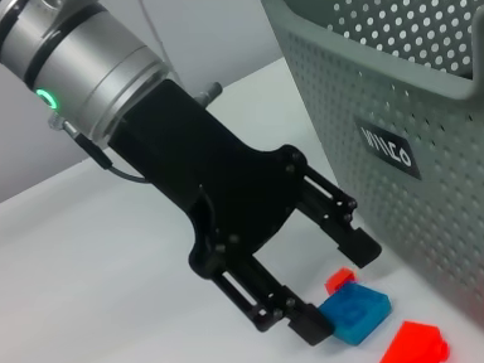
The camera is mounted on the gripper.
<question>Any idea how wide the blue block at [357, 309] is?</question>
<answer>29 mm</answer>
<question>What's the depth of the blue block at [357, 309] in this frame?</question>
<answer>394 mm</answer>
